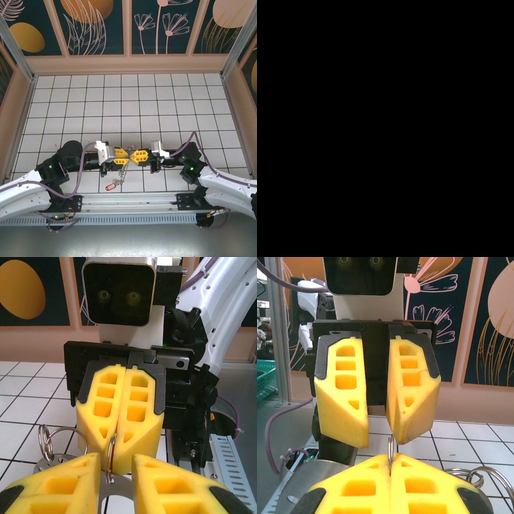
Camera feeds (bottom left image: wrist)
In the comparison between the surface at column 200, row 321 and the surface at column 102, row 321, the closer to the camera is the surface at column 102, row 321.
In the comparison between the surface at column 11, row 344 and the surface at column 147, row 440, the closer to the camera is the surface at column 147, row 440.
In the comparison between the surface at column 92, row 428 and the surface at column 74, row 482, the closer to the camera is the surface at column 74, row 482.
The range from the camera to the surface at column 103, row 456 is 4.1 inches.
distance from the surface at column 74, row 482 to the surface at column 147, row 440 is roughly 2.0 inches
